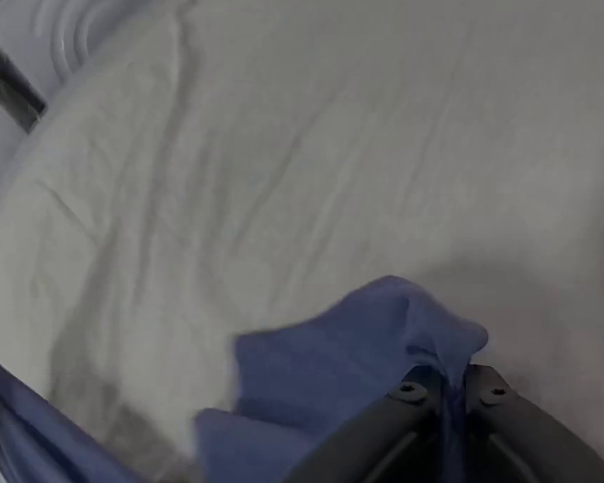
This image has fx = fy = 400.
Give the depth of the spot at pixel (326, 98) relative to the camera. Tell me briefly.
31.3cm.
Distance, the spot at pixel (136, 220) to the spot at pixel (547, 10)? Tell me briefly.
It's about 40.8cm.
If you measured straight from the spot at pixel (408, 40) to the spot at pixel (267, 286) with a ruler, what would you get? Tell me briefly.
Somewhere around 22.8cm.
The spot at pixel (449, 205) — depth? Tell me briefly.
21.1cm, roughly.
Can you tell if the spot at pixel (408, 40) is more than 70cm away from the camera?
No.
